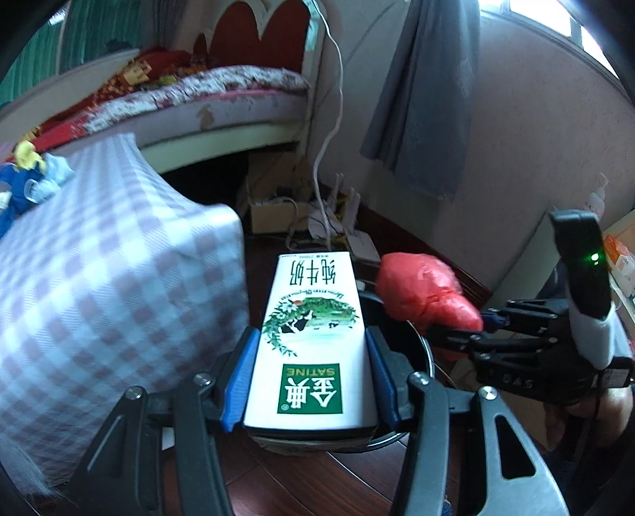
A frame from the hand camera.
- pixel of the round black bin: (421, 357)
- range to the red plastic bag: 0.173m.
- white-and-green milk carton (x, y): (312, 337)
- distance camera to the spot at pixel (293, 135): 0.883m.
